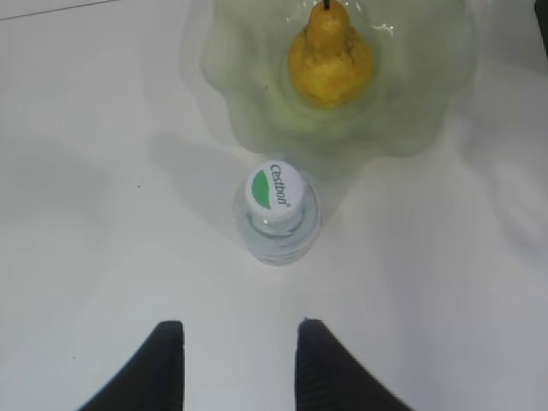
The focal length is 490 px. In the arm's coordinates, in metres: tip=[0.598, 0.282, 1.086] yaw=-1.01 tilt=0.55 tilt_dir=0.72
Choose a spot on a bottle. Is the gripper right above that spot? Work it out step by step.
Bottle: pixel (277, 211)
Spot straight below the gripper: (268, 327)
Gap right in the picture ≈ 0.009 m
Gap up in the picture ≈ 0.064 m
Picture right, in the arm's axes = (cos(yaw), sin(yaw)) = (cos(-1.01), sin(-1.01)) = (0.532, -0.847)
Picture up, in the arm's axes = (-sin(yaw), cos(yaw)) = (0.847, 0.532)
Move = gap right * picture right + gap up * picture up = 0.009 * (0.532, -0.847) + 0.064 * (0.847, 0.532) = (0.059, 0.026) m
New position = tip + move = (0.598, 0.282) + (0.059, 0.026) = (0.657, 0.308) m
Distance to move = sqrt(0.059^2 + 0.026^2) = 0.064 m
Lined up (within 0.02 m)? 0.064 >= 0.02, so no
